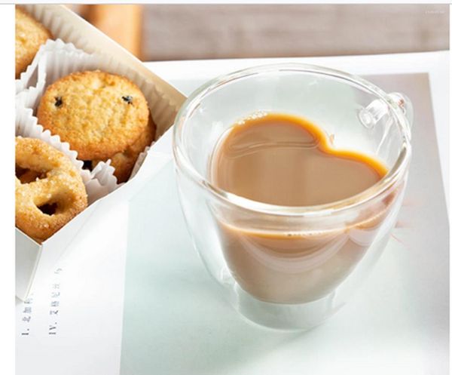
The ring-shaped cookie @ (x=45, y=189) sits 51cm from the camera.
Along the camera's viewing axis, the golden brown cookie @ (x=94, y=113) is 54cm out.
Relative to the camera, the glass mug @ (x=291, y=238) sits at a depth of 44cm.
